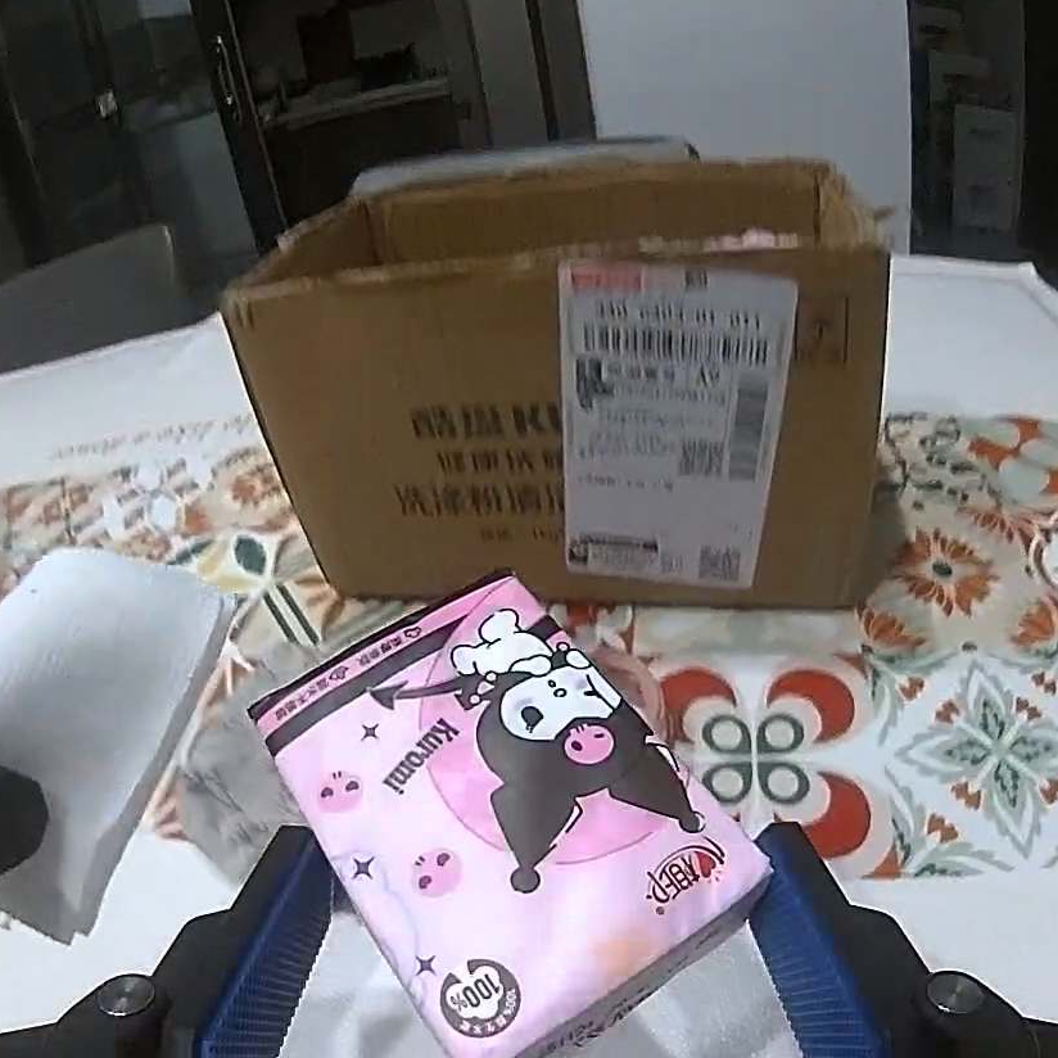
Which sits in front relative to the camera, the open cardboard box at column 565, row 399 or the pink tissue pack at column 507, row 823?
pink tissue pack
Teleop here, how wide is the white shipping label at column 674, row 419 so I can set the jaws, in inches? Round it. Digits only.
3
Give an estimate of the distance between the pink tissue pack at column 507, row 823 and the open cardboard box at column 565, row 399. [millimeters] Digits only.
186
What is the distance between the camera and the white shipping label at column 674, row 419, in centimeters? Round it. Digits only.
25
